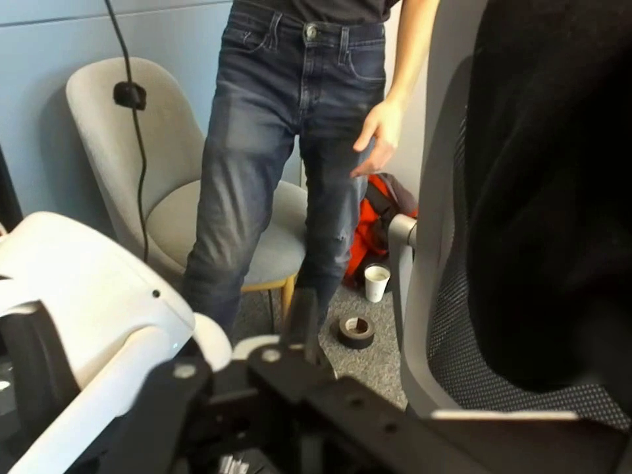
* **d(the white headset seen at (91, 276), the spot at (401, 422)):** 29.0 centimetres
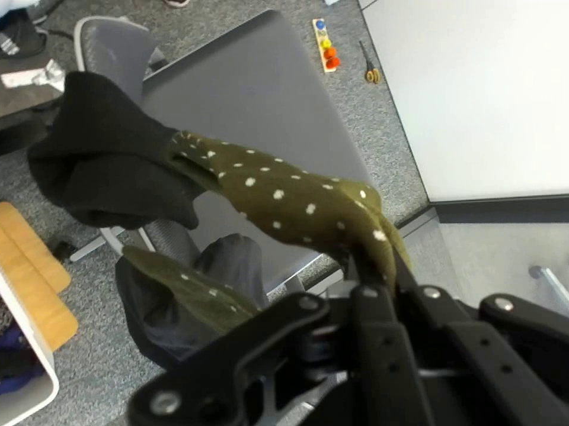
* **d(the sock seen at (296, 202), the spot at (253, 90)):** 73.5 centimetres
